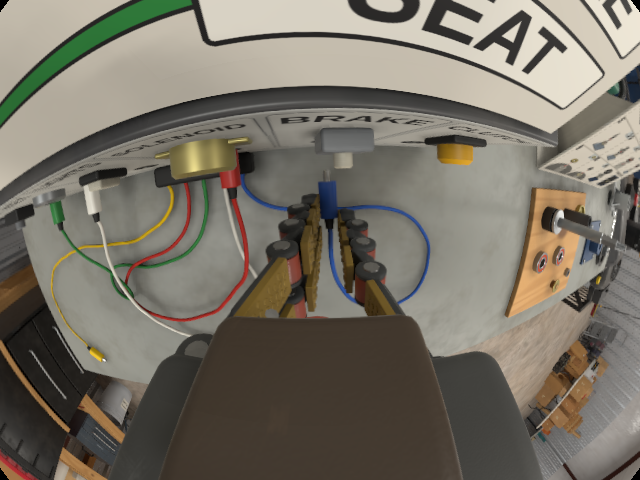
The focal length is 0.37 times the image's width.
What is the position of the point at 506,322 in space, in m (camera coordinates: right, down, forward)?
(0.372, 0.164, 0.349)

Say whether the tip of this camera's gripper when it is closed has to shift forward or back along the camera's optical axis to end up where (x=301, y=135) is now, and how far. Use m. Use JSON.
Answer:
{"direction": "back", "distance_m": 0.045}

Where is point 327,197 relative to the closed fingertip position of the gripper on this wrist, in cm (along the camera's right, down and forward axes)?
(-0.1, -2.4, 0.4)

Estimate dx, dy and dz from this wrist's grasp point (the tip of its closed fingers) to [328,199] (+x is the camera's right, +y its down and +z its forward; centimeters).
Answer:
(0.0, -2.3, 0.4)

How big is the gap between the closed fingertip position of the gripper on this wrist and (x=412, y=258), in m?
0.15

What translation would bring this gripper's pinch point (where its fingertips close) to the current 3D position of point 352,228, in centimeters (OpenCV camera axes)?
(1.4, 0.0, -2.1)

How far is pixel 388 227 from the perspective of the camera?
251mm

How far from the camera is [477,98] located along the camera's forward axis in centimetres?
5.8

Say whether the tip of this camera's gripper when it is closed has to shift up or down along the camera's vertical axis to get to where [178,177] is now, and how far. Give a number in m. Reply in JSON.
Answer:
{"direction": "up", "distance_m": 0.023}

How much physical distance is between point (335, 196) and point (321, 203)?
0.01 meters

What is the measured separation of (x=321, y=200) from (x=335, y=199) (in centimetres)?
1.0

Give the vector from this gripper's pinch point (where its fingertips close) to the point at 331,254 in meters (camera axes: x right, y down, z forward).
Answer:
(0.003, 0.019, 0.029)

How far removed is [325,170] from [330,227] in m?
0.04

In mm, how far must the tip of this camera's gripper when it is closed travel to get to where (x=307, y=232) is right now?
54

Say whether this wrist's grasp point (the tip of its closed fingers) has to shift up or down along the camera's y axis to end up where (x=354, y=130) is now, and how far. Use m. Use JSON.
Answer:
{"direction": "up", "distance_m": 0.044}

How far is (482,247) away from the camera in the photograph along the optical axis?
0.918ft

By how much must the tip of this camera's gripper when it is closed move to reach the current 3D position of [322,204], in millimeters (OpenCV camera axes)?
(-5, -20, 6)

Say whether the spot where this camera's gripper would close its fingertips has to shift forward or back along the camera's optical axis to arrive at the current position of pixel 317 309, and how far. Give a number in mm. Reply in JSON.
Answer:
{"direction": "forward", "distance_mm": 103}

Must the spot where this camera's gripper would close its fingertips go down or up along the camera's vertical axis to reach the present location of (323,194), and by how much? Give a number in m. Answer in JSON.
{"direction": "up", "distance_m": 0.027}

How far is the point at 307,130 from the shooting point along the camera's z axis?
0.11 m
